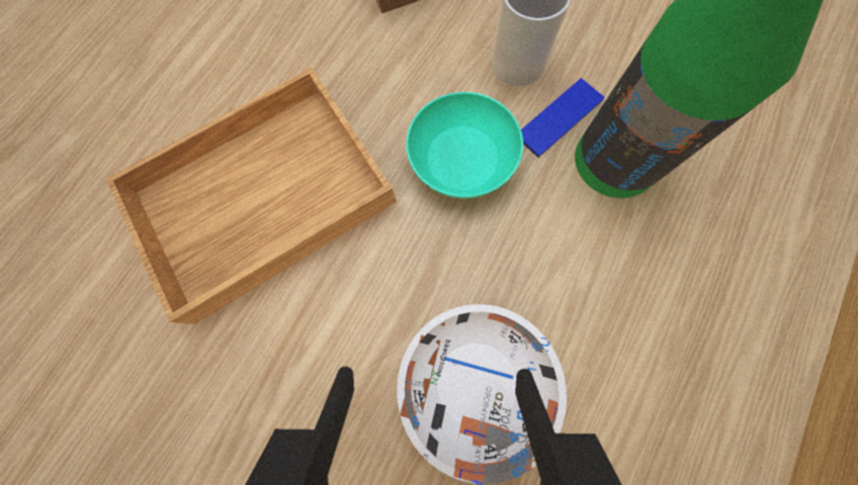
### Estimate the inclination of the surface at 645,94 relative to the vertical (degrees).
Approx. 0°

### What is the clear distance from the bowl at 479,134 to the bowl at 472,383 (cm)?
Approx. 7.2 centimetres

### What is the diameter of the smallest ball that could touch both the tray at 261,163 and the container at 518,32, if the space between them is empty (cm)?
Approx. 12.4 centimetres

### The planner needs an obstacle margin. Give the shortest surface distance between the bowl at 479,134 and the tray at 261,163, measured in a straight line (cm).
Approx. 1.9 centimetres

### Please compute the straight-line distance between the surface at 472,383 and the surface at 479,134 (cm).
Approx. 17.9 centimetres

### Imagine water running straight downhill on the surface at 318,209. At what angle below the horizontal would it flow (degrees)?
Approx. 0°

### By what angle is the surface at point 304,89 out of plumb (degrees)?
Approx. 0°

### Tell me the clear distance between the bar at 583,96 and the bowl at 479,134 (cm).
Approx. 1.3 centimetres

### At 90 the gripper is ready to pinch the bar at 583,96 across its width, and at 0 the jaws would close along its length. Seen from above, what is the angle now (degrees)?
Approx. 43°

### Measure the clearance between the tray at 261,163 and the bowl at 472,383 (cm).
Approx. 8.9 centimetres

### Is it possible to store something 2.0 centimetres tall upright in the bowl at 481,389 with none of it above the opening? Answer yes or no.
Yes

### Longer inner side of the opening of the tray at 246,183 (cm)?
Approx. 15.6 centimetres

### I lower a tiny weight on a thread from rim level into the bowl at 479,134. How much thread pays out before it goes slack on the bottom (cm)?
Approx. 2.2 centimetres

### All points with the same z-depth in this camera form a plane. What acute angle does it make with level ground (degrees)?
Approx. 15°

